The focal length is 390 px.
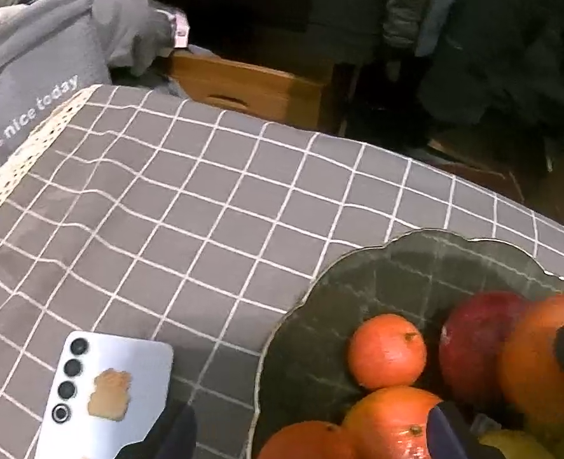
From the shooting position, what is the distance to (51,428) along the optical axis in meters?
0.172

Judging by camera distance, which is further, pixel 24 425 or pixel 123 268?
pixel 123 268

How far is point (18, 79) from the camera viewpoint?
28.9 centimetres

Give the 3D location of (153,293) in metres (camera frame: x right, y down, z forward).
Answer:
(-0.086, 0.040, 0.249)

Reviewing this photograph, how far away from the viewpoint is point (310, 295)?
0.209 meters

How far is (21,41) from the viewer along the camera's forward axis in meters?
0.273

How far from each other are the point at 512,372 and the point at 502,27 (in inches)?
16.60

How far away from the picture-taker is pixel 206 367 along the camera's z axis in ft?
0.727

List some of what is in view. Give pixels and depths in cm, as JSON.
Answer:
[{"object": "dark green scalloped bowl", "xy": [311, 320], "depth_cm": 20.9}, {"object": "pale blue phone", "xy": [102, 415], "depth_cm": 18.3}, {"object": "checked bench", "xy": [183, 205], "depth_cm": 29.0}]

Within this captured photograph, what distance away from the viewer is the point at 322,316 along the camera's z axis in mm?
217

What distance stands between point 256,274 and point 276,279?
14mm

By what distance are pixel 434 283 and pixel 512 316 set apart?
0.082 m

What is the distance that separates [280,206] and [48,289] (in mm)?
179

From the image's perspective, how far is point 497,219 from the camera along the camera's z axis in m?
0.283

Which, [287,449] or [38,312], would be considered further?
[38,312]

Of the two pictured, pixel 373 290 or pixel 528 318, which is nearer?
pixel 528 318

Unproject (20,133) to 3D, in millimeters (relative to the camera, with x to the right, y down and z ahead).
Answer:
(-251, -105, 310)

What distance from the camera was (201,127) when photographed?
1.062ft
